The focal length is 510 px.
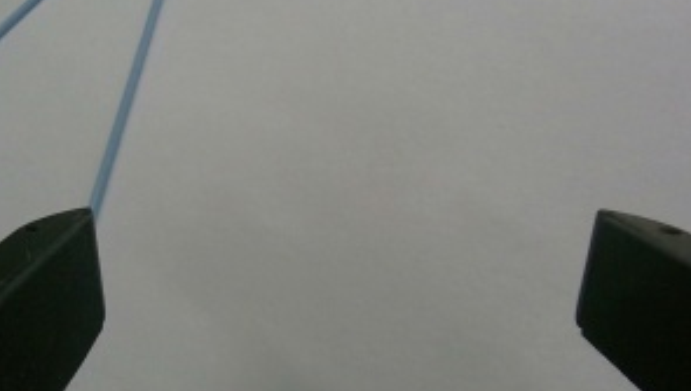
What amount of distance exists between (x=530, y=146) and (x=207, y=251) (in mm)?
147

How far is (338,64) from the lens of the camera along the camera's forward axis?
0.260 meters

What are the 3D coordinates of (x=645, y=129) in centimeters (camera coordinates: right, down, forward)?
(13.1, -2.9, 23.9)

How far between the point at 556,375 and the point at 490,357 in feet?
0.072

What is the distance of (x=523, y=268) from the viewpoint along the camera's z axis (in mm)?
203

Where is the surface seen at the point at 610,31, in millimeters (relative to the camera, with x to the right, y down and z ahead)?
(132, -82, 272)

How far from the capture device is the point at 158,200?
0.217 metres

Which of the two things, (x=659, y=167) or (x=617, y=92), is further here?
(x=617, y=92)

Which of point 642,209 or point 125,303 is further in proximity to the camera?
point 642,209

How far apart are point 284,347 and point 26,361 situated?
0.417 ft

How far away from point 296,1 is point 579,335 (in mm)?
216

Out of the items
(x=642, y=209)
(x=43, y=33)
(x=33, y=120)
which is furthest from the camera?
(x=43, y=33)

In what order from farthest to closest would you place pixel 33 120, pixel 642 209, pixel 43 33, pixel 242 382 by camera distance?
pixel 43 33 > pixel 33 120 > pixel 642 209 > pixel 242 382

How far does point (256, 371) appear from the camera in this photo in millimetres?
180

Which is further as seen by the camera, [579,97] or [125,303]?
[579,97]

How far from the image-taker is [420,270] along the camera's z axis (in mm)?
201

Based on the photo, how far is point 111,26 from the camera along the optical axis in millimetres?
276

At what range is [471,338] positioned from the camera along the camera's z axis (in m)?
0.188

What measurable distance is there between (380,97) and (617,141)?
105mm

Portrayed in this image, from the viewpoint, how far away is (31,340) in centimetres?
6.5

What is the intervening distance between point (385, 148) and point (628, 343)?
0.505 feet

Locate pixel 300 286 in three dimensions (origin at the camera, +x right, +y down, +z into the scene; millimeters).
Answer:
(-18, 36, 197)

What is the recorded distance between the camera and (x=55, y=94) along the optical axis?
24.9 cm
